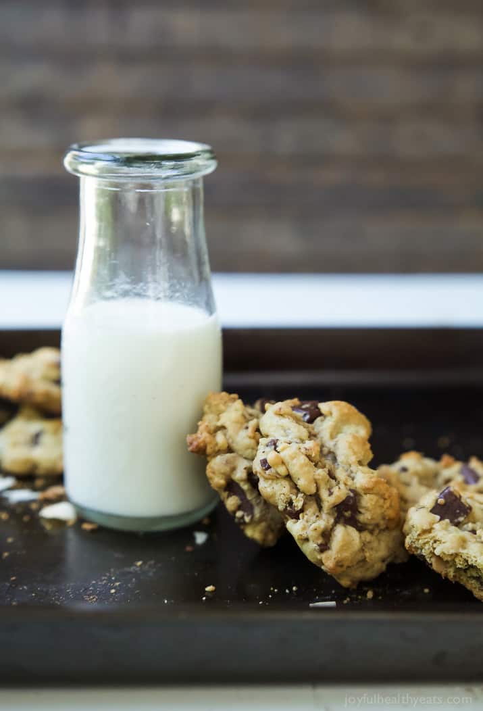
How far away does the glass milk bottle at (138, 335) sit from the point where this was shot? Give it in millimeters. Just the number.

476

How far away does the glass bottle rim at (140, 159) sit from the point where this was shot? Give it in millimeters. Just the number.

463

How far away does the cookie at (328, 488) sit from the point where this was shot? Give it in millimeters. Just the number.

448

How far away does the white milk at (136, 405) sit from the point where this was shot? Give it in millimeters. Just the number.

484

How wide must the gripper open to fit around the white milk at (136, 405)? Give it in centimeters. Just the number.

5.0

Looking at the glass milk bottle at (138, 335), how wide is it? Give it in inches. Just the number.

2.2

